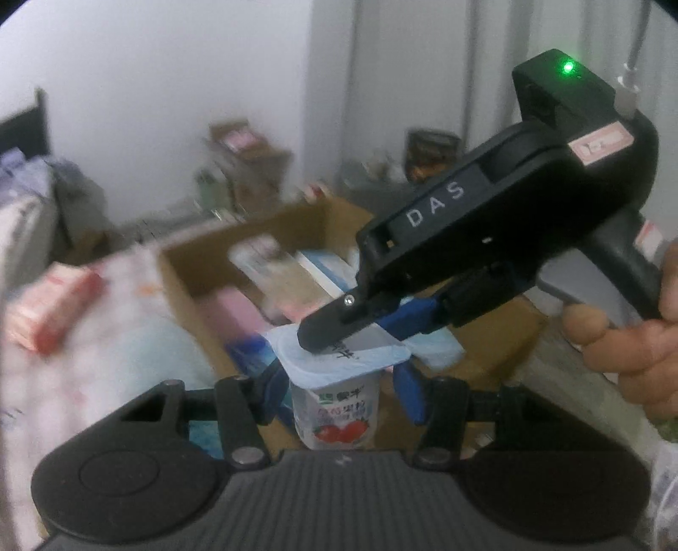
<question>the camera and point (367, 151) more than 1.1 m apart? (yes/no)</question>
<answer>Yes.</answer>
<question>Which is nearest the camera out of point (432, 146) and the yogurt cup located at (337, 407)? Tell me briefly.</question>
<answer>the yogurt cup located at (337, 407)</answer>
<question>Who is nearer to the camera, point (247, 150) or point (420, 76)? Tell me briefly.</question>
<answer>Point (420, 76) is the nearer one.</answer>
<question>From the camera's point of view, is point (387, 66) or point (189, 154) farther away? Tell me briefly.</question>
<answer>Point (189, 154) lies farther out.</answer>
<question>If you stretched a string from point (247, 150) straight to the yogurt cup located at (337, 407), how long would it be? Tell me briefly.</question>
<answer>Approximately 1.74 m.</answer>
